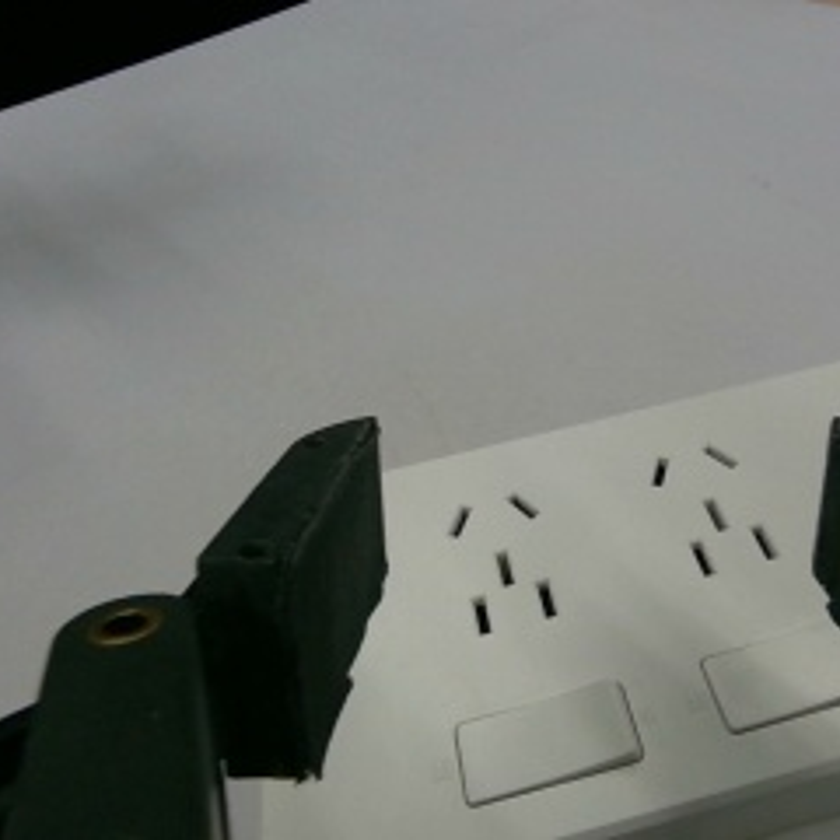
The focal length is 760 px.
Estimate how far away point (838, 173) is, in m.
0.286
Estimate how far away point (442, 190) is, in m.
0.309
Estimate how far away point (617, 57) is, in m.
0.388
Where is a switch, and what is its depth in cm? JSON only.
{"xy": [558, 740], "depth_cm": 12.5}
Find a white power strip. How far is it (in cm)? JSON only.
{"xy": [614, 687], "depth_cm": 13.0}
